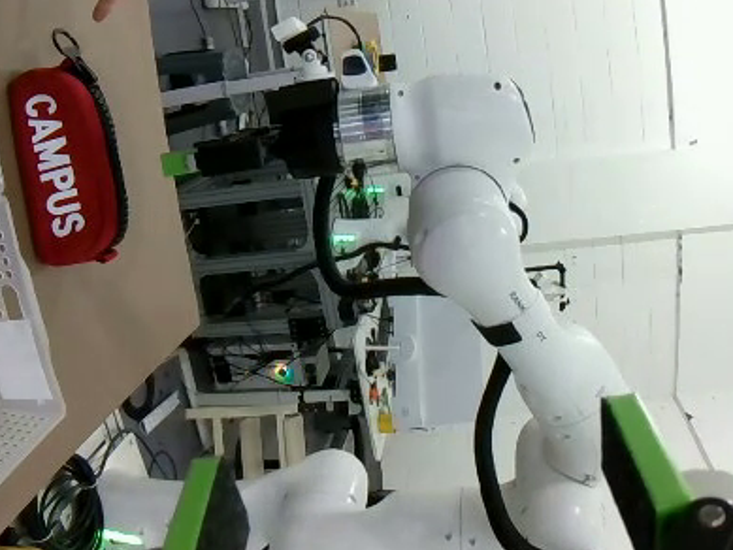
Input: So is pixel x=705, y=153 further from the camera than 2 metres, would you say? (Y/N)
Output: Y.
